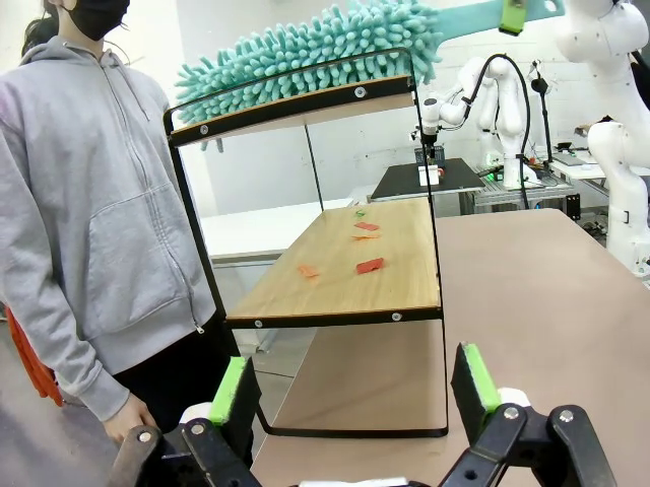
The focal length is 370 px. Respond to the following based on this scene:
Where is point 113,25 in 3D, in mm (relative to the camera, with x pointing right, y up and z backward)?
(-396, 415, -510)

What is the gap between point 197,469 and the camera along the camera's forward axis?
88mm

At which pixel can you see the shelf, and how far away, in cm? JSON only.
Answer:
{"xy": [334, 253], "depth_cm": 45.3}

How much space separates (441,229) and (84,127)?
0.845 meters

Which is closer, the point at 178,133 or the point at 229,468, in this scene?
the point at 229,468

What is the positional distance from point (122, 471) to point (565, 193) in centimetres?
211.8

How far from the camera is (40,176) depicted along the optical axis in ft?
1.397

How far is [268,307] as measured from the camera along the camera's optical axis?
0.341 meters

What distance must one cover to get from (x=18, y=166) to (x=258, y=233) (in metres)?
0.911

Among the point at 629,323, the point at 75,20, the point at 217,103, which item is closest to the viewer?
the point at 217,103

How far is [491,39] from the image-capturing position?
2.751 m

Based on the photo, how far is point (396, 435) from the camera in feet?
1.155

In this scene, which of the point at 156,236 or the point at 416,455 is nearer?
the point at 416,455

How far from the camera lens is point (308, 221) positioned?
1.292 metres

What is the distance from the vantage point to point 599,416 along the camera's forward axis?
0.946 ft

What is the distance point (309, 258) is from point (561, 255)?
1.810 ft

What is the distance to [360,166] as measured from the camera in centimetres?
341.4

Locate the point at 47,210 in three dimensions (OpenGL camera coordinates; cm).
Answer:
(-42.6, 5.9, -44.5)
